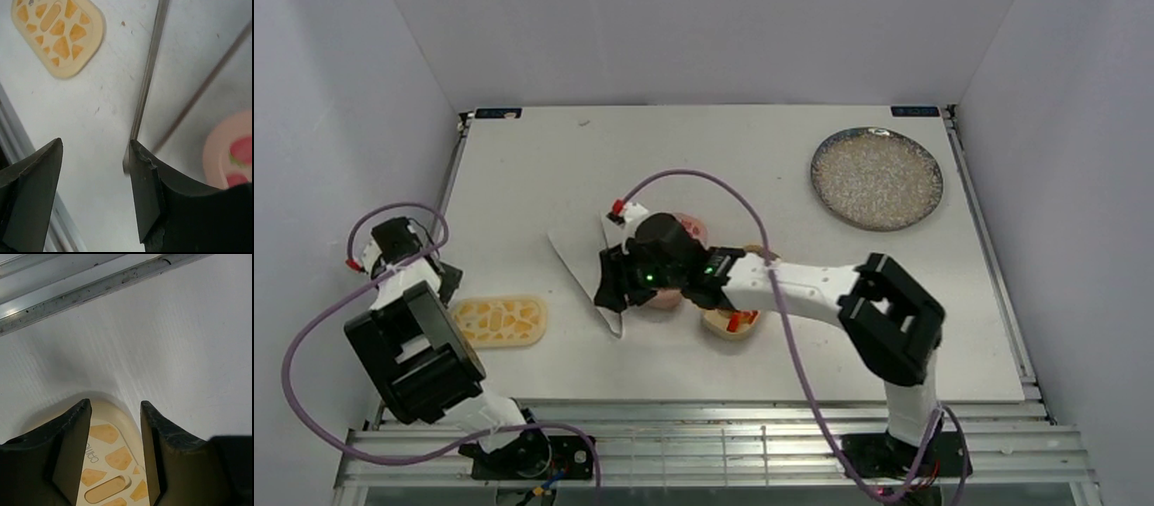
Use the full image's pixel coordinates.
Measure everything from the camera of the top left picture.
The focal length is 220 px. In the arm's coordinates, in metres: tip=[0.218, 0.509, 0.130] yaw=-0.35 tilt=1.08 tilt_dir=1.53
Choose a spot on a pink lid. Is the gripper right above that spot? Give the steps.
Pink lid: at (244, 150)
Spot straight below the gripper: (146, 146)
Offset right in the image ≈ 0.089 m
Offset up in the image ≈ -0.003 m
Image right, in the arm's axes = (cos(yaw), sin(yaw)) = (cos(-0.35), sin(-0.35)) = (0.939, -0.343)
Image up, in the arm's axes = (-sin(yaw), cos(yaw)) = (0.343, 0.939)
Move = offset right × image right + offset up × image up = 0.089 × (0.939, -0.343) + (-0.003) × (0.343, 0.939) = (0.083, -0.033) m
Target = tip + move = (0.218, 0.509) + (0.083, -0.033) = (0.301, 0.476) m
Distance to move = √(0.083² + (-0.033)²) = 0.089 m
Lined up (within 0.02 m)? 0.089 ≥ 0.02, so no
